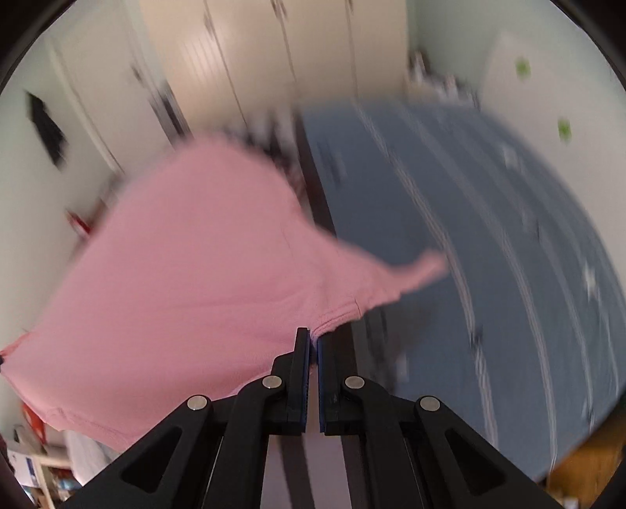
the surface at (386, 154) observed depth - 669 millimeters.
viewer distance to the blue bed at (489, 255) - 458 millimeters.
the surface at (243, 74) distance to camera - 1110 millimeters.
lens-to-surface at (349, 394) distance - 72 millimeters.
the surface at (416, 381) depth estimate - 361 millimeters.
